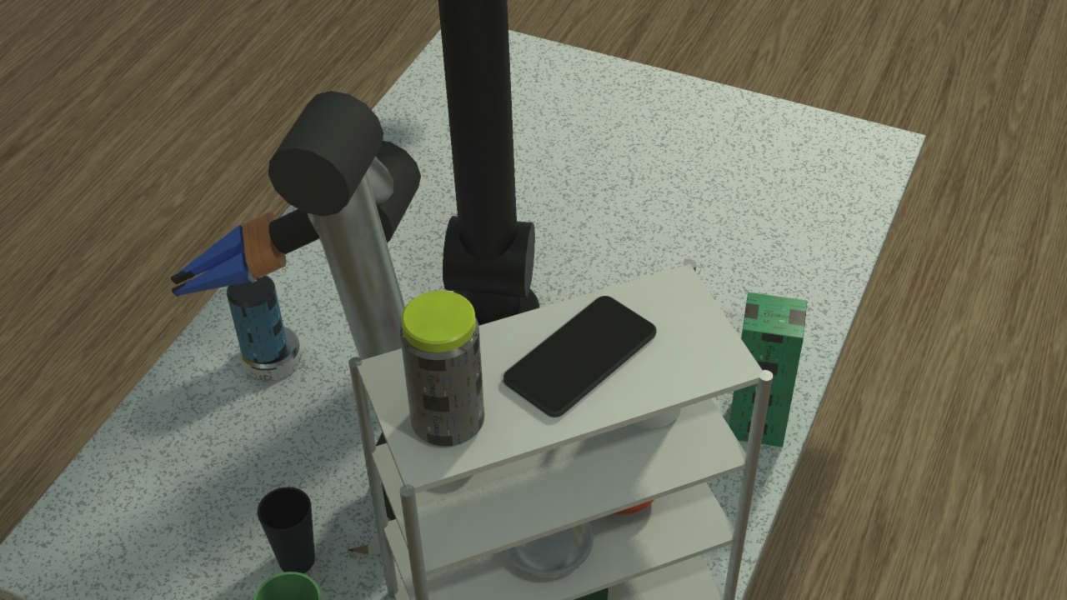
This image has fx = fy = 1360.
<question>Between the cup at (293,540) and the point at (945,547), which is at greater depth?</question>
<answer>the point at (945,547)</answer>
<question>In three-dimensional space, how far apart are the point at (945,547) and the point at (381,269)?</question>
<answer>roughly 1.50 metres</answer>
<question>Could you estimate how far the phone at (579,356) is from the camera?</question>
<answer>roughly 1.38 metres</answer>
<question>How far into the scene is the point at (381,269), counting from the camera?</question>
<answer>roughly 1.49 metres</answer>
